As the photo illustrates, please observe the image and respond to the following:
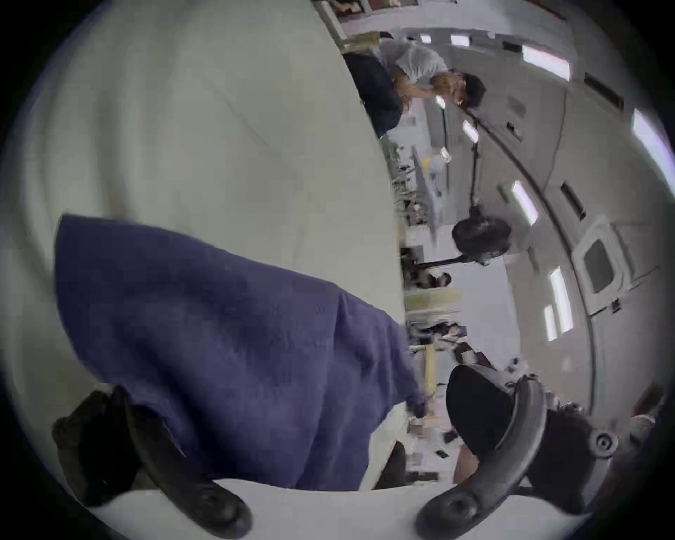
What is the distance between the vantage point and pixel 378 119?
0.808m

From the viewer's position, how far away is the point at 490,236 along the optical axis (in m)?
0.742

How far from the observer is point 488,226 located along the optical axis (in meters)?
0.787

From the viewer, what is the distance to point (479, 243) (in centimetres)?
78.7

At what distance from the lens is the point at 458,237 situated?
0.858m

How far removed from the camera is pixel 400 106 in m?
0.758
